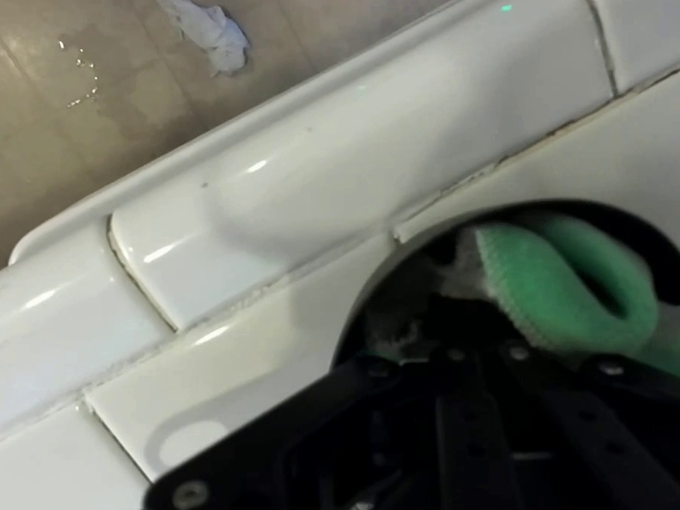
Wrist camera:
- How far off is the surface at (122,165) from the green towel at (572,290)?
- 1065 mm
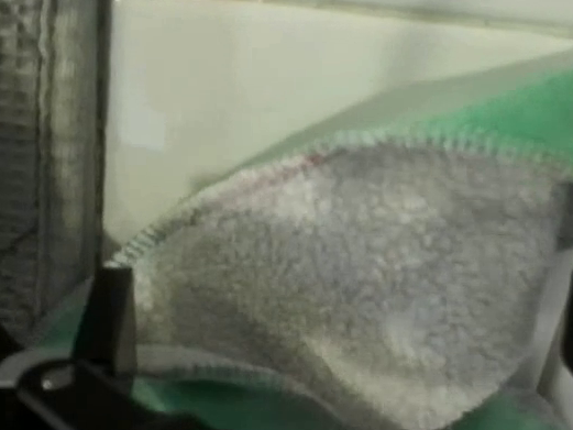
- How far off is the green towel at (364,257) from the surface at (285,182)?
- 22 mm
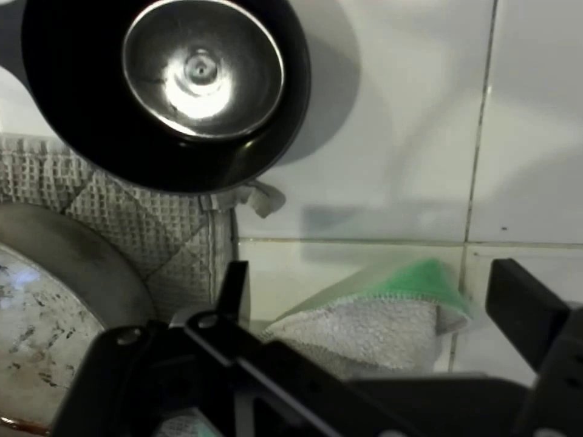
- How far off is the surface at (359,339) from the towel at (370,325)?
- 8 mm
